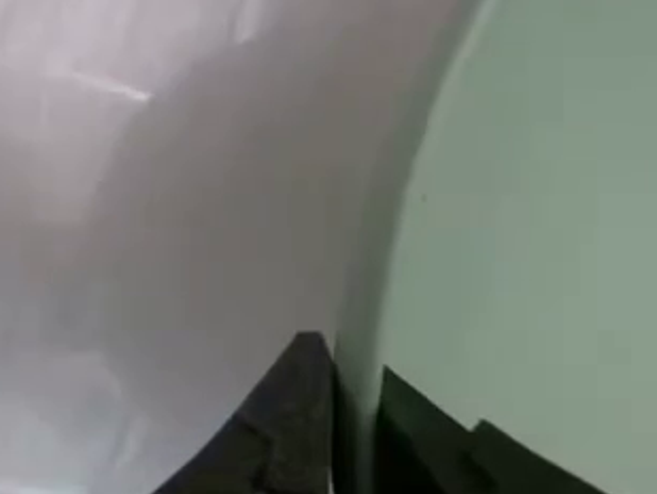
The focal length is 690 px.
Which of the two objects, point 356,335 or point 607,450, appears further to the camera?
point 607,450

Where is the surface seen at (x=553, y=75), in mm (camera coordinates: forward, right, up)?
(129, 40, 31)

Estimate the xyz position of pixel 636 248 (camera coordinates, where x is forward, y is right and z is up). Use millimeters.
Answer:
(152, 64, 0)

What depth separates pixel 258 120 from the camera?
18.7 cm

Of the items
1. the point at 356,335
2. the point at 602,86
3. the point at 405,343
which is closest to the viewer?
the point at 356,335

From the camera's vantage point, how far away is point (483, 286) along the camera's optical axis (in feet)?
0.421

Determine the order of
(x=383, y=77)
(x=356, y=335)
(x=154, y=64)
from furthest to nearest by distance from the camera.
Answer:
(x=383, y=77), (x=154, y=64), (x=356, y=335)

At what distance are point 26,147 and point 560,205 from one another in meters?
0.120

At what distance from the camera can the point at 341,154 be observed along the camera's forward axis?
0.199 m

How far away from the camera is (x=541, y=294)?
0.138m

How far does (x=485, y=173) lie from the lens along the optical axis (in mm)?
124

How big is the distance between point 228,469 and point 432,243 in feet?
0.210

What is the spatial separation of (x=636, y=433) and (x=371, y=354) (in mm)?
100

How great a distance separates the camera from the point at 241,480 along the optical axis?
0.062 metres

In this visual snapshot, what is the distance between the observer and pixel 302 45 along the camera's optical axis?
0.627 feet

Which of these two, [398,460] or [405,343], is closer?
[398,460]

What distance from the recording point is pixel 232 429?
0.073 metres

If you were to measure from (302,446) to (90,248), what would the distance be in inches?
4.56

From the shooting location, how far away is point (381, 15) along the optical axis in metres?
0.202

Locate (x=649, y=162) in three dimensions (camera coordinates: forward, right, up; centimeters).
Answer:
(14.9, 6.6, 1.7)

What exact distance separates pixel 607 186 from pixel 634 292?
0.085 feet

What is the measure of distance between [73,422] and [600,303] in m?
0.126
